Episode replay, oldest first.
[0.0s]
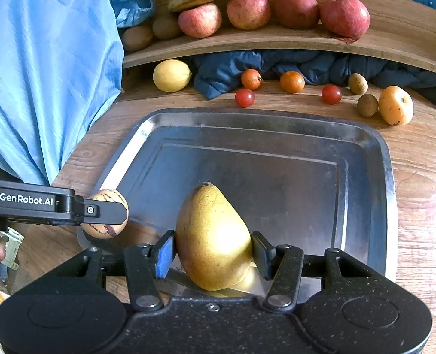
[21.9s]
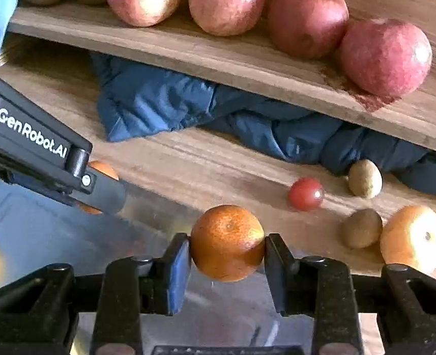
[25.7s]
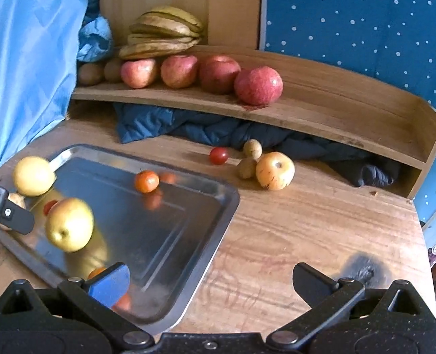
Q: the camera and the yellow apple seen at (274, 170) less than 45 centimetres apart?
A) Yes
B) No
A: A
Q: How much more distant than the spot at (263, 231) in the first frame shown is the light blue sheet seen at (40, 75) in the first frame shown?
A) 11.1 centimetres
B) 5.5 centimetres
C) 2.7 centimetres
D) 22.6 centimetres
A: B
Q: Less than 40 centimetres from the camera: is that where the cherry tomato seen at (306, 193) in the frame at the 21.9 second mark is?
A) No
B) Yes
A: B
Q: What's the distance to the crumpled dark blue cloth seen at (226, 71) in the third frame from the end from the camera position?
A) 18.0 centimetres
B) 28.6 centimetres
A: B
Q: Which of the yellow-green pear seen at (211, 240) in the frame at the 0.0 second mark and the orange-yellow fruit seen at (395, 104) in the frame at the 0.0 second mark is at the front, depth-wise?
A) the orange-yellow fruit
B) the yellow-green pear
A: B
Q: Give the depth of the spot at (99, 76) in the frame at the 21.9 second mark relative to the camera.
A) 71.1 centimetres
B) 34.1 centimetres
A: B
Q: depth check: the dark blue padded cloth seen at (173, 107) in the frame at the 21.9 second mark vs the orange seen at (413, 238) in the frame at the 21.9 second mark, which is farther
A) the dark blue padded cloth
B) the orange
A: A
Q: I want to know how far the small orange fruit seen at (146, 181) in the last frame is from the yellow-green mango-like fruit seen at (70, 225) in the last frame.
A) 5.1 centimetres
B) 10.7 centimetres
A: B
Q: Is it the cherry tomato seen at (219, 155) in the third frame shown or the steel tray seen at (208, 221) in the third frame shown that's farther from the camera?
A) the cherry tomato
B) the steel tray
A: A
